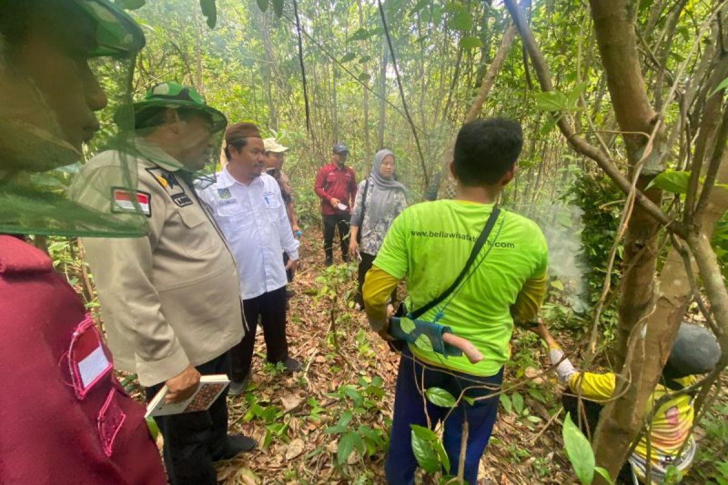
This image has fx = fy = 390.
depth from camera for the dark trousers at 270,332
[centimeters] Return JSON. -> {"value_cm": 224.1}
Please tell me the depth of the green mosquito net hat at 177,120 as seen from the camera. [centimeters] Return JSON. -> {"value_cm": 134.1}
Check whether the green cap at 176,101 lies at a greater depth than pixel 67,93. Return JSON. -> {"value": true}
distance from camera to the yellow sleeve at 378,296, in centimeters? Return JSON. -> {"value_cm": 128.8}
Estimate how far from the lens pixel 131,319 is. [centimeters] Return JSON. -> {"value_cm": 115.3}
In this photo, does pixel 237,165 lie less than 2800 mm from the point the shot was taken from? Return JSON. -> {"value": true}
